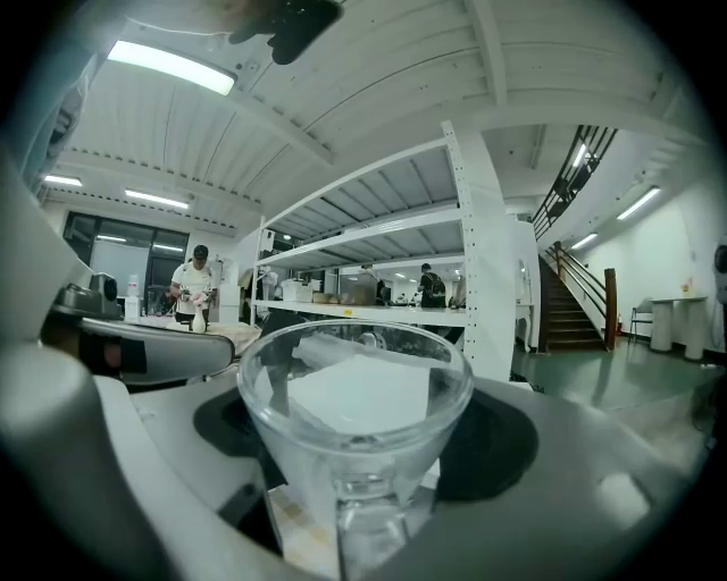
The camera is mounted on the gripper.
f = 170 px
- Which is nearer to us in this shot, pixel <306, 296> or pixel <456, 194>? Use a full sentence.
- Between pixel <456, 194> and pixel <306, 296>, the nearer to the camera turns out to be pixel <456, 194>.
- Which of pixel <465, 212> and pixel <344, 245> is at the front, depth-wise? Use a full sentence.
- In this photo, of pixel <465, 212> and pixel <344, 245>, the one closer to the camera is pixel <465, 212>.
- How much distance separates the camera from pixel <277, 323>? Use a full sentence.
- Measured from the camera, pixel <277, 323> is 1009 mm away.
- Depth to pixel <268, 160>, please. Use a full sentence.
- The camera sees pixel <268, 160> at a depth of 1883 mm.
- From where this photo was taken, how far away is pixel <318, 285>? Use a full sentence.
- The camera is separated from pixel <318, 285> by 6035 mm.
